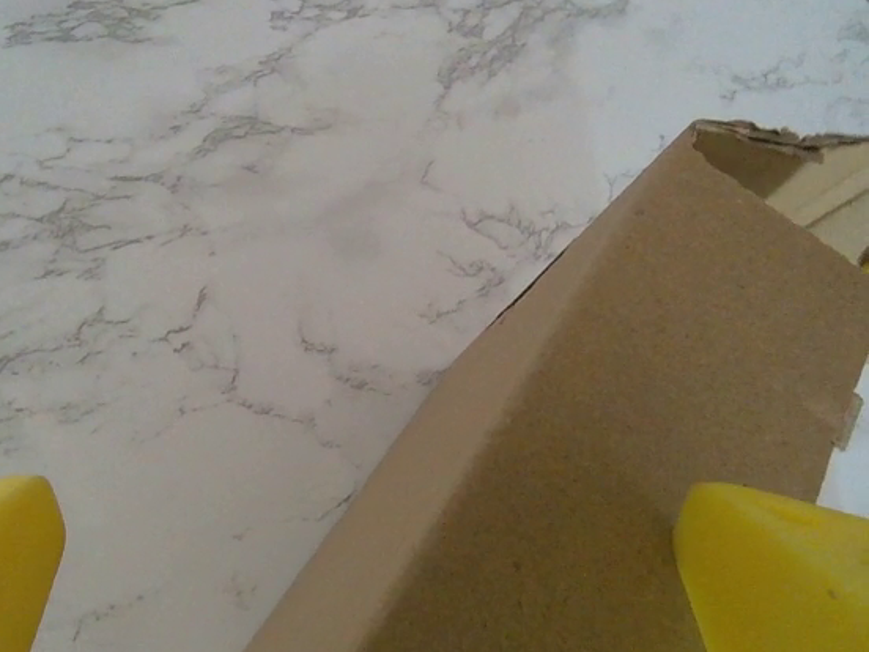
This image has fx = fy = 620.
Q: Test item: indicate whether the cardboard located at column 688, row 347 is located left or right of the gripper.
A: Right
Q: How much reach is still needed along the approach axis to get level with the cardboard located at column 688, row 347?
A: 2.4 cm
